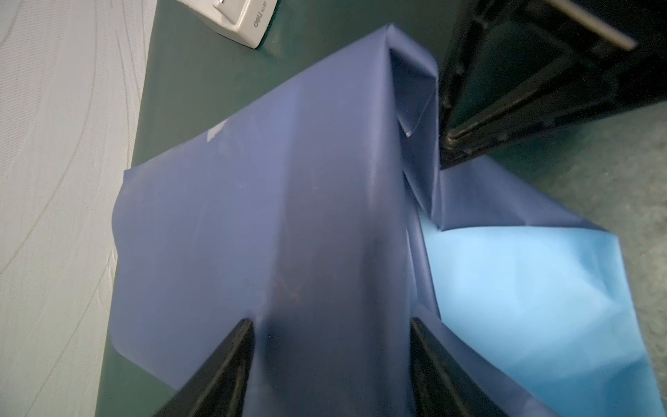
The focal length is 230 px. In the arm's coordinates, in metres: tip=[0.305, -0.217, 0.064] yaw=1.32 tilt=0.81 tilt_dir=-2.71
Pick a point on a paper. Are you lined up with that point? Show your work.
Paper: pixel (253, 181)
Where the gripper would land if it went straight down: (328, 336)
Error right in the image ≈ -0.028 m
Error up in the image ≈ 0.060 m
Image right, in the arm's axes = (cos(yaw), sin(yaw)) = (cos(1.32), sin(1.32)) = (0.248, 0.969)
Image up, in the arm's axes = (-sin(yaw), cos(yaw)) = (-0.969, 0.248)
Move = error right × image right + error up × image up = -0.028 × (0.248, 0.969) + 0.060 × (-0.969, 0.248) = (-0.065, -0.012) m
New position = tip + move = (0.305, -0.217) + (-0.065, -0.012) = (0.240, -0.229) m
Length of the move = √((-0.065)² + (-0.012)²) = 0.066 m
Lined up (within 0.02 m)? 0.066 ≥ 0.02, so no
